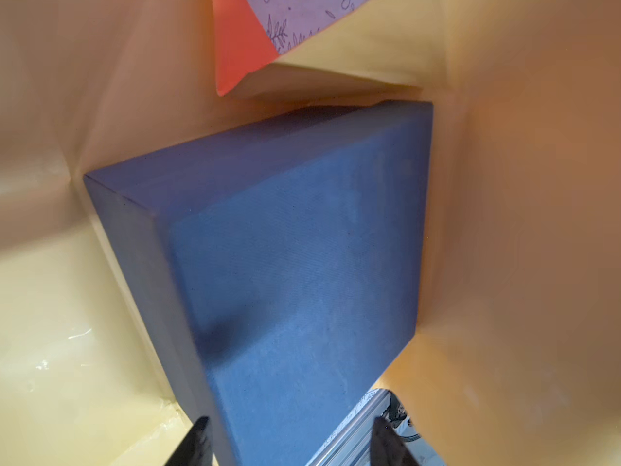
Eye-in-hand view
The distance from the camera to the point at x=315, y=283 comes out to 11.4 centimetres.
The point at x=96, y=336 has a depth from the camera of 13.5 centimetres.
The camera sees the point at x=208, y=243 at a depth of 8.1 centimetres.
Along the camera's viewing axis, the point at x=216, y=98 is 14.9 centimetres out.
